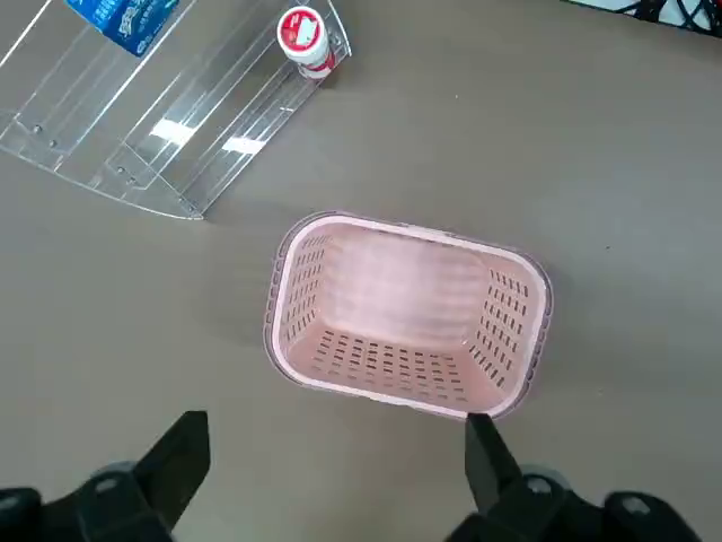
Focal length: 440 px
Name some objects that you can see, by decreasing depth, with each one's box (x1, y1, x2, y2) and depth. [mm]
pink plastic basket: [264, 213, 552, 418], 646 mm
clear acrylic display rack: [0, 0, 351, 219], 619 mm
white bottle: [278, 6, 335, 79], 483 mm

